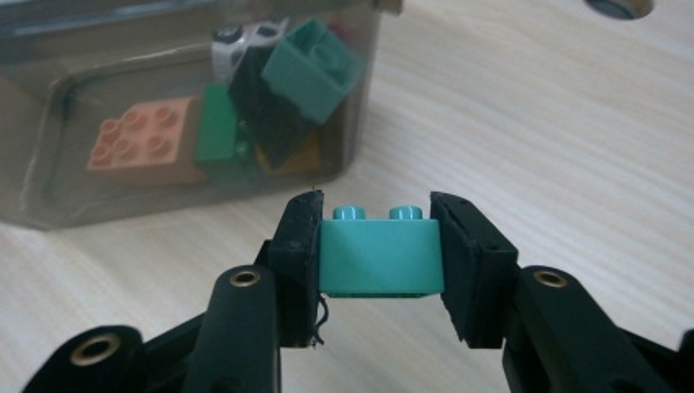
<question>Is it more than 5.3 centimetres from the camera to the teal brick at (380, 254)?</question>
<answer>Yes.</answer>
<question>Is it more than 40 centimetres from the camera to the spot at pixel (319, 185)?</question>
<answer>No.</answer>
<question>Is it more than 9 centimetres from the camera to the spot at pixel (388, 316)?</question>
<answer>Yes.</answer>
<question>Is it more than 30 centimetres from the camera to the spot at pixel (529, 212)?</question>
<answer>No.</answer>
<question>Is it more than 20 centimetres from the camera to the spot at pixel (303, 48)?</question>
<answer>No.</answer>
